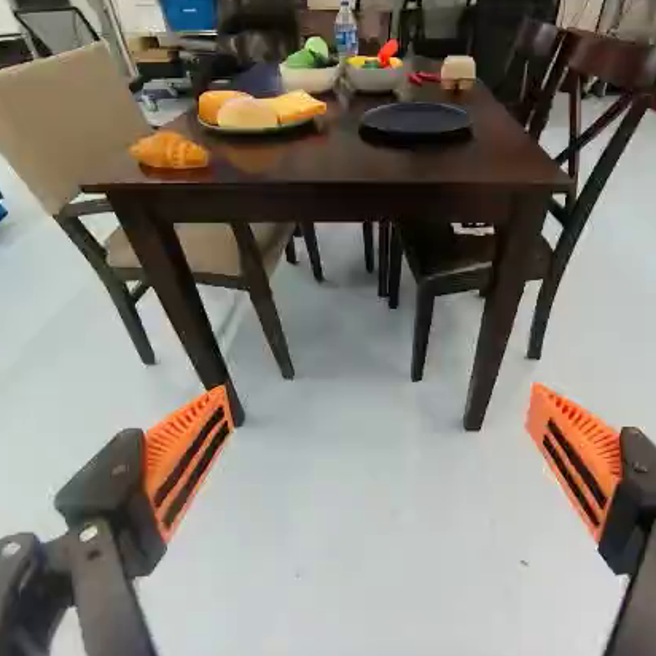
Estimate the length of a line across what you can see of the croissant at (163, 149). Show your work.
Actual size ≈ 12.9 cm
Edge pixels: (129, 149), (206, 149)
Size in pixels = 206 - 129 = 77 px
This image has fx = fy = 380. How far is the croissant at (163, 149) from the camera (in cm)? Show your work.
Distance from the camera = focal length · actual size / size in pixels = 380 · 12.9 / 77 = 63.7 cm
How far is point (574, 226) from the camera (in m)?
0.95
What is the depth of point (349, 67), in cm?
101.8
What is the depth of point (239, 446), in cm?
104.3
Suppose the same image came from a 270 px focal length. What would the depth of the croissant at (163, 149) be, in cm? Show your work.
Distance from the camera = focal length · actual size / size in pixels = 270 · 12.9 / 77 = 45.2 cm
